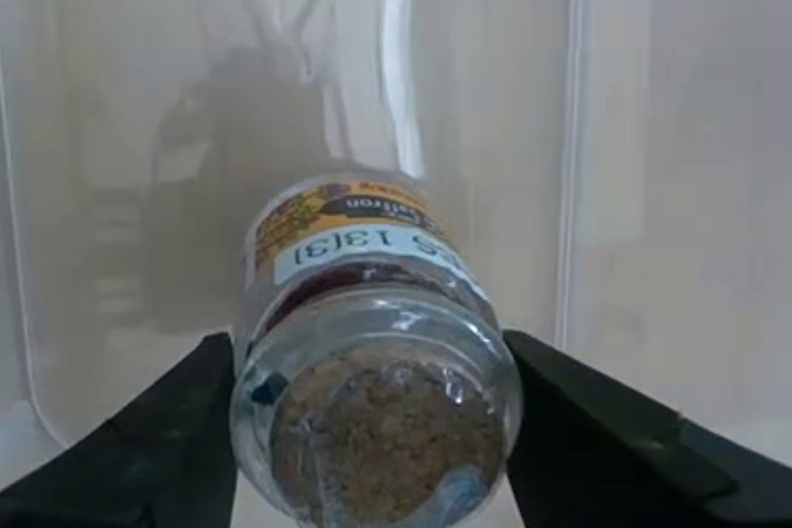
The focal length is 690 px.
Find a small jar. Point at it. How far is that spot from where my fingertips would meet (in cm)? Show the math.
Where the fingertips would meet: at (361, 372), depth ≈ 10.9 cm
Small jar: at (376, 405), depth ≈ 7.9 cm
Ahead = object depth − fingertip depth = 7.9 − 10.9 = -3.0 cm
Right of the fingertips ≈ -0.1 cm
Down from the fingertips ≈ -0.1 cm
Total distance = √(ahead² + right² + down²) = √((-3.0)² + (-0.1)² + (-0.1)²) = 3.0 cm
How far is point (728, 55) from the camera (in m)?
0.146
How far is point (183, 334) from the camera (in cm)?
14.9
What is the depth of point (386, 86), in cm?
14.2
